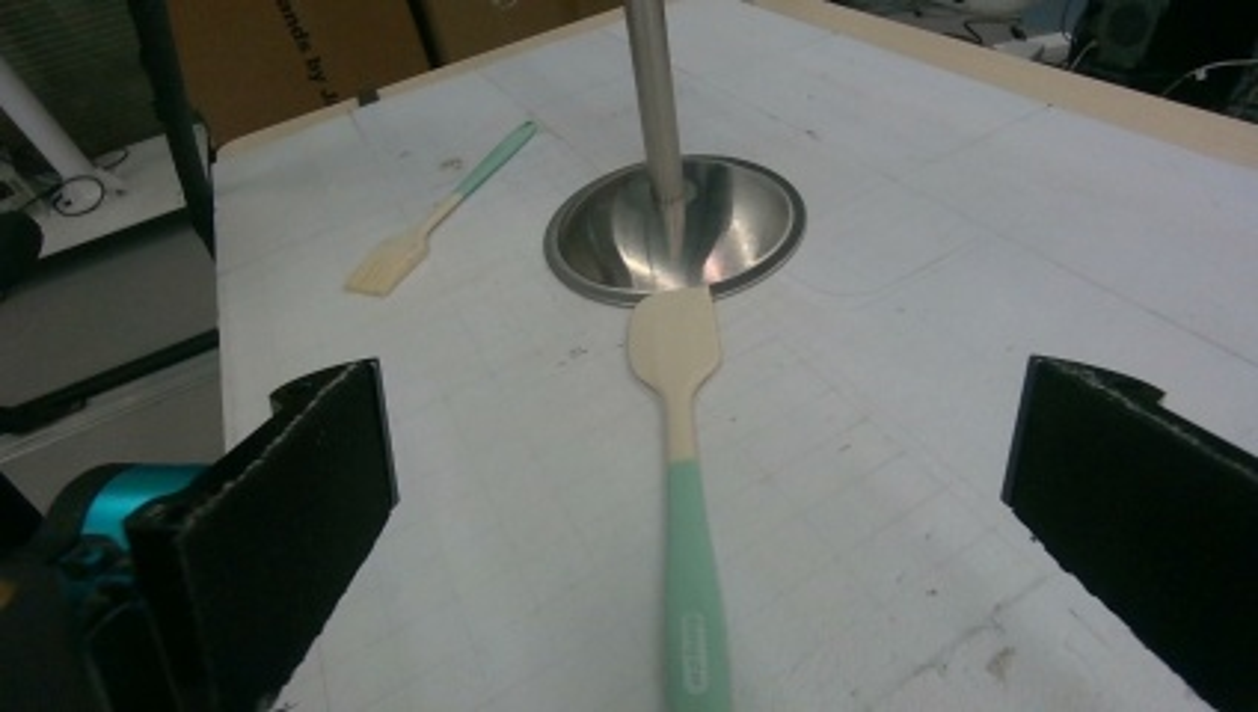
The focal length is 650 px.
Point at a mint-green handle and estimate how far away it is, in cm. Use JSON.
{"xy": [695, 657], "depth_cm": 19.1}
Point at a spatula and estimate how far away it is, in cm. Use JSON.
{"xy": [674, 342], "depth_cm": 29.3}
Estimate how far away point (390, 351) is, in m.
0.325
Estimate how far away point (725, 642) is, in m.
0.195
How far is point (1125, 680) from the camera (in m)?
0.172
